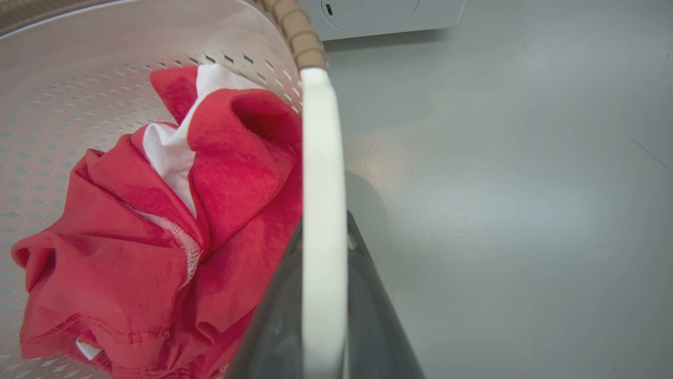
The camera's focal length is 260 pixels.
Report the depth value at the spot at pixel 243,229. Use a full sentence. The z-distance from the camera to the spot at pixel 243,229 is 0.172 meters.
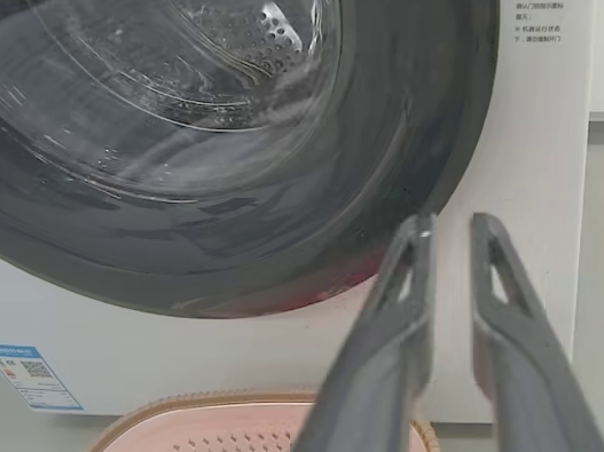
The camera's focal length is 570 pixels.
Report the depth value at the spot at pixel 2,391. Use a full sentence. The z-distance from the camera to the spot at pixel 2,391 is 0.883 meters.
